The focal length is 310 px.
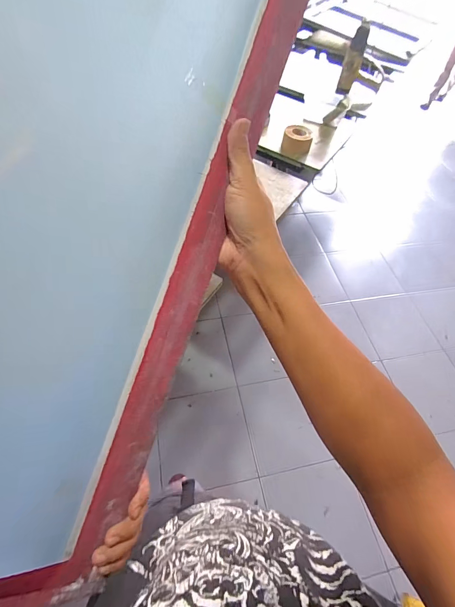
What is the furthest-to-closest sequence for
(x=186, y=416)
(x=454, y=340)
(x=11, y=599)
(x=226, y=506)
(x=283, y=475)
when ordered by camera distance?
(x=454, y=340)
(x=186, y=416)
(x=283, y=475)
(x=226, y=506)
(x=11, y=599)

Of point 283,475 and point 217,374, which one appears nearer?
point 283,475

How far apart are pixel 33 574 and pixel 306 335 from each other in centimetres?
29.5

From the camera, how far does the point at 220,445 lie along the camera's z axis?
1420 millimetres

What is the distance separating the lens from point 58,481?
0.249 meters

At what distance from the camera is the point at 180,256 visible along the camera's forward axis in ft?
0.890

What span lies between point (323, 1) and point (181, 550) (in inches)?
108.65

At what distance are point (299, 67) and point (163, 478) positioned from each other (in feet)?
7.098

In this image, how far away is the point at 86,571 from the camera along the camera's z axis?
0.904ft

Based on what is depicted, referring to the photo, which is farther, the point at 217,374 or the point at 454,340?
the point at 454,340

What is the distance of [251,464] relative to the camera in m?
1.360

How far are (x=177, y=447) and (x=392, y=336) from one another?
1324 mm

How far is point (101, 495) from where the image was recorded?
0.880ft

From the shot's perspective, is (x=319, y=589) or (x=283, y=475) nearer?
(x=319, y=589)

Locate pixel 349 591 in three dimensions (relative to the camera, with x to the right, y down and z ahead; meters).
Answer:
(0.098, 0.232, 0.253)

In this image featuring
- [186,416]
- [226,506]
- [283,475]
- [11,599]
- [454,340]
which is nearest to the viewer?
[11,599]

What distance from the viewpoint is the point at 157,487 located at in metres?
1.292

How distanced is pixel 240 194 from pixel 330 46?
2169mm

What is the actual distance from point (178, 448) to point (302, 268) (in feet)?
4.284

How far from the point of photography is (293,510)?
1.237 metres

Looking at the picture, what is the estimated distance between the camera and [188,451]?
139.7 cm

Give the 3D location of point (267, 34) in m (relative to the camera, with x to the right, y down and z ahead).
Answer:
(0.036, -0.236, 0.275)

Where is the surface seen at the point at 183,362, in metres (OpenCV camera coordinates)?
(-0.215, 0.289, 1.541)
